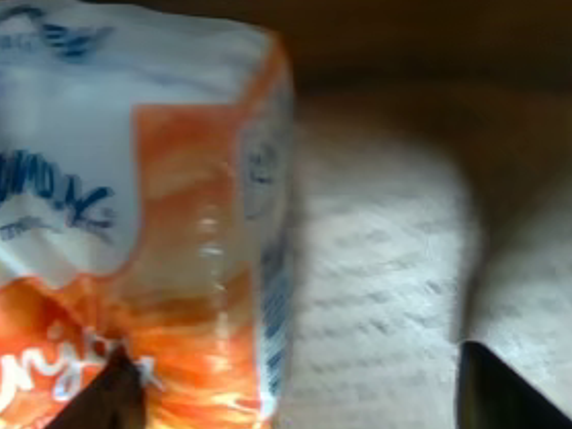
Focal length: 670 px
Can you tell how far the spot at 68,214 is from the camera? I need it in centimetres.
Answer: roughly 7.2cm
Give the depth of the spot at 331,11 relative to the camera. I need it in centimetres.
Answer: roughly 8.0cm
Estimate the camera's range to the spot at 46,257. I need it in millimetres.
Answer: roughly 76mm
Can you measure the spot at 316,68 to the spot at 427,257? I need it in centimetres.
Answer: roughly 3.3cm
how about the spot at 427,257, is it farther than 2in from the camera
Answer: yes
